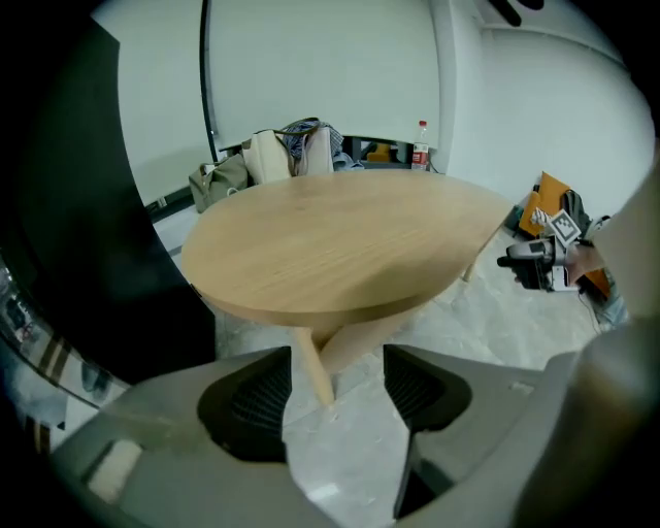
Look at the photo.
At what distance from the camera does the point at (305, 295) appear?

81 mm

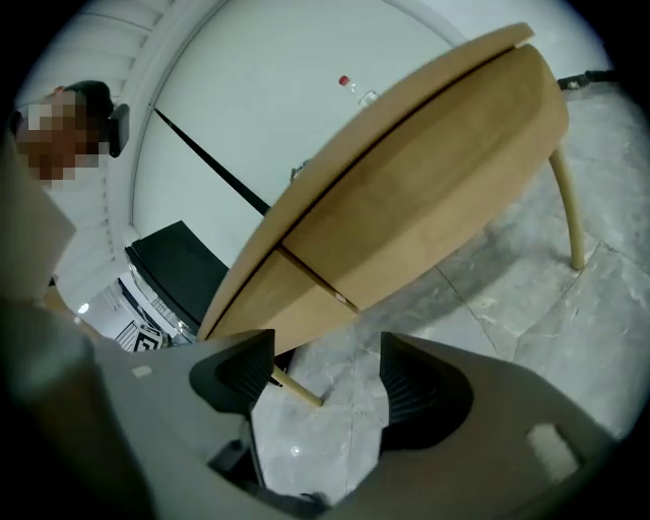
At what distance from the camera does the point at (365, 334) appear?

529 mm

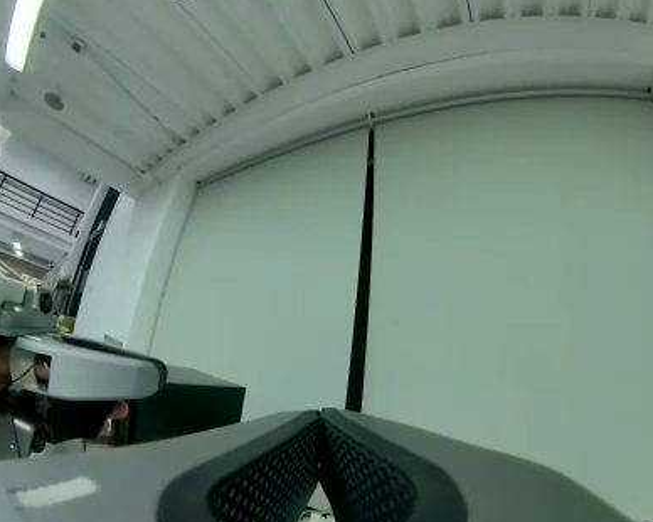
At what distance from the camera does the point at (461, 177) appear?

1106 mm

